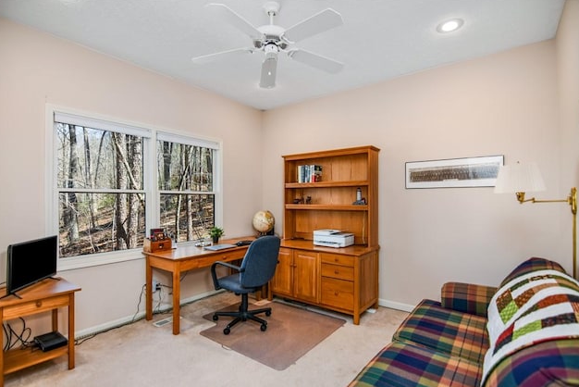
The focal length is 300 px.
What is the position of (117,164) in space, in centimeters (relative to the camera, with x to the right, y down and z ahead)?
(-185, -31, 323)

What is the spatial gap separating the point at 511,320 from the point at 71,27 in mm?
3722

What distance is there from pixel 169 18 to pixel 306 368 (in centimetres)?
298

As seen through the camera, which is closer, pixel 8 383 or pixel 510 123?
pixel 8 383

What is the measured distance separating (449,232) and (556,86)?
1.61 metres

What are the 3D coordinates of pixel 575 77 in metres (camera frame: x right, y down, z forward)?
(1.93, -0.78, 2.02)

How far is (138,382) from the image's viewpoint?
218 cm

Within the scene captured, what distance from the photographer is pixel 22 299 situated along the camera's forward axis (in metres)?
2.08

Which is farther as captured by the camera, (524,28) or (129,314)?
(129,314)

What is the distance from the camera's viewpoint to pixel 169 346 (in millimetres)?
2702

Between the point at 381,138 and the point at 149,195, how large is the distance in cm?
283

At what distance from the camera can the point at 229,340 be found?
2.82m

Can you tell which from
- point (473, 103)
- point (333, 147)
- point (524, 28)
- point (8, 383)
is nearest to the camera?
point (8, 383)

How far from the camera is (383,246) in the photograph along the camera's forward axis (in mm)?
3665

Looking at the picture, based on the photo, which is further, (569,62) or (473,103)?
(473,103)

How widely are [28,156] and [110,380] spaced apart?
1.93m

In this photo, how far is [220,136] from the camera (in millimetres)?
4215

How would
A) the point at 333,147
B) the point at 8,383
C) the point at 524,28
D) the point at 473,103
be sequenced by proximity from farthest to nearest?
the point at 333,147
the point at 473,103
the point at 524,28
the point at 8,383

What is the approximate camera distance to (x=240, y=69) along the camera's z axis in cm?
334

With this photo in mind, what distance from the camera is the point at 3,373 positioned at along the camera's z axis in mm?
2011

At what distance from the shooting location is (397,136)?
3591 millimetres

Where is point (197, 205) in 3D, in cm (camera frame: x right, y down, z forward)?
(-123, 17, 403)

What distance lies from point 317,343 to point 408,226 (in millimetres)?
1664
